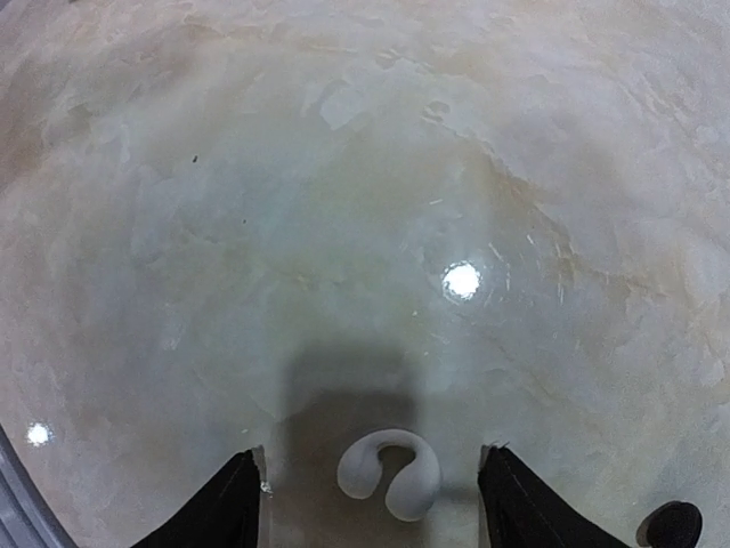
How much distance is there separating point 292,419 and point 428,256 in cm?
6.0

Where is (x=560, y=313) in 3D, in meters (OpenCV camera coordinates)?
(0.055, 0.012, 0.102)

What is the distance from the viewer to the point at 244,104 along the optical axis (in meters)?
0.126

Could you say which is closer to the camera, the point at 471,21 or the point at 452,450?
the point at 452,450

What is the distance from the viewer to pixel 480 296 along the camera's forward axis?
0.105 meters

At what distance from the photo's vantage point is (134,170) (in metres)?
0.127

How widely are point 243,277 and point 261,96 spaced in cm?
6.5

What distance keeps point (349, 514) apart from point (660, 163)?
0.153 metres

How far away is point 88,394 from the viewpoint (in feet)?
0.370

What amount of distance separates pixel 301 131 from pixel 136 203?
0.217 ft

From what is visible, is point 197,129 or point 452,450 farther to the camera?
point 197,129

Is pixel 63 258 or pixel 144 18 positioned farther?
pixel 144 18

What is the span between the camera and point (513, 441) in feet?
0.318

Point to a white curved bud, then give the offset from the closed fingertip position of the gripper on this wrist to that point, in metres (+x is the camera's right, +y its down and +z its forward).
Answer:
[414,490], offset (0.012, 0.008, 0.004)

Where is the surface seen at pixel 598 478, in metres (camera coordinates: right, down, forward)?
(0.069, 0.062, 0.091)

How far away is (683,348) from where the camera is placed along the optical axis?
0.095 meters

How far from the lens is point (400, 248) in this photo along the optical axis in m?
0.110

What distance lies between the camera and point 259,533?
0.099 metres
